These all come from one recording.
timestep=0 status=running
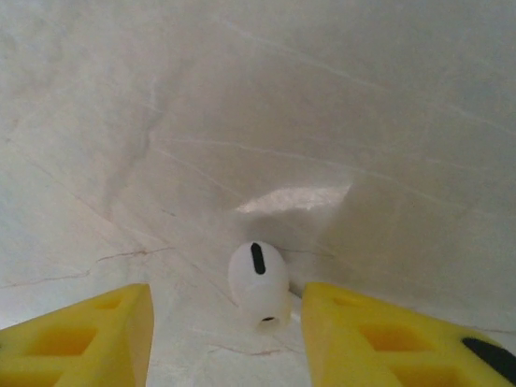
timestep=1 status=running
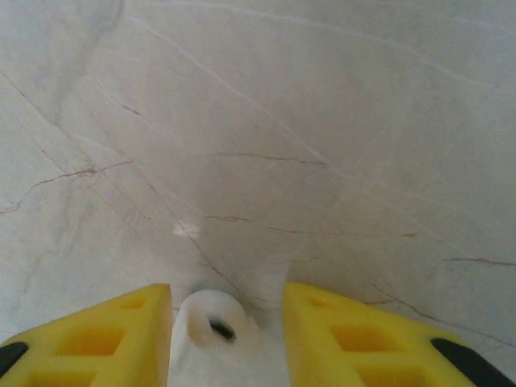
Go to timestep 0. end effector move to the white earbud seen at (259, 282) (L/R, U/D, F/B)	8mm right, 7mm up, 0mm forward.
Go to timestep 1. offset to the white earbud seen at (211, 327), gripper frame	4mm left, 9mm down, 0mm forward.
